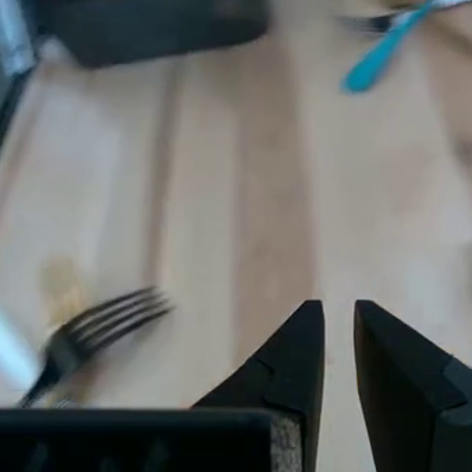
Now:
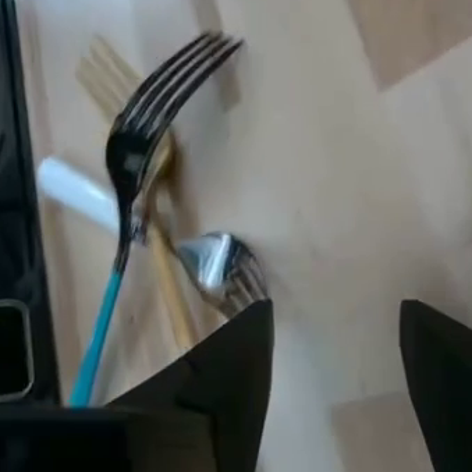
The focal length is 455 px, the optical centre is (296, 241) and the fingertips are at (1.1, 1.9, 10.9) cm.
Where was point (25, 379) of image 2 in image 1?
out of view
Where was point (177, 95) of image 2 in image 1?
[112, 335]
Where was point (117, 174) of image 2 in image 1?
[49, 359]
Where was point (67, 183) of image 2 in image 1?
out of view
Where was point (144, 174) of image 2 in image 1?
[73, 372]
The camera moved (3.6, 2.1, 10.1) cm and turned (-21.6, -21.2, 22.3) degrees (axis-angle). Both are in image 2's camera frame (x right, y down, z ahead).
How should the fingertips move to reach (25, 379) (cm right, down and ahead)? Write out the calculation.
Match in image 1: out of view, so can't triangulate
Estimated depth ≈ 19.3 cm
Right of the camera = (x - centre x) × depth / focal length = (25 - 296) × 19.3 / 455 = -11.5 cm
Down from the camera = (y - centre y) × depth / focal length = (379 - 241) × 19.3 / 455 = 5.9 cm
From the fingertips = (right, down, depth) - fingertips = (-11.5, 5.9, 19.3) - (1.1, 1.9, 10.9) = (-12.6, 4.0, 8.4) cm
Between the fingers? no
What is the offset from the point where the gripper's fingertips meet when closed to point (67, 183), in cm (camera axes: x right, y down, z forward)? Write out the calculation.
Match in image 1: out of view, so can't triangulate
Estimated depth ≈ 19.2 cm
Right of the camera = (x - centre x) × depth / focal length = (67 - 296) × 19.2 / 455 = -9.7 cm
Down from the camera = (y - centre y) × depth / focal length = (183 - 241) × 19.2 / 455 = -2.4 cm
From the fingertips = (right, down, depth) - fingertips = (-9.7, -2.4, 19.2) - (1.1, 1.9, 10.9) = (-10.8, -4.3, 8.3) cm
Between the fingers? no
